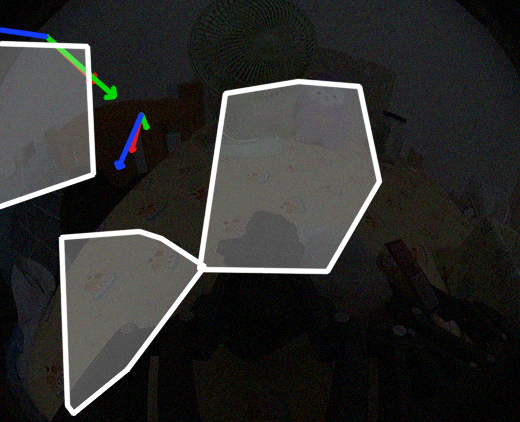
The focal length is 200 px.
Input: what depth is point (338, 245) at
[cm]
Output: 13.9
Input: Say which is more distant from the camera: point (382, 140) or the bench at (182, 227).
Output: point (382, 140)
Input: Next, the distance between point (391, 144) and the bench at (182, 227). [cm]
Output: 52.6
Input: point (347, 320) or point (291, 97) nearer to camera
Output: point (347, 320)
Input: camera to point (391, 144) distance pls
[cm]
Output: 41.6
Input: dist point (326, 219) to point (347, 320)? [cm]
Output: 18.2
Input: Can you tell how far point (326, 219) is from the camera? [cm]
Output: 23.9
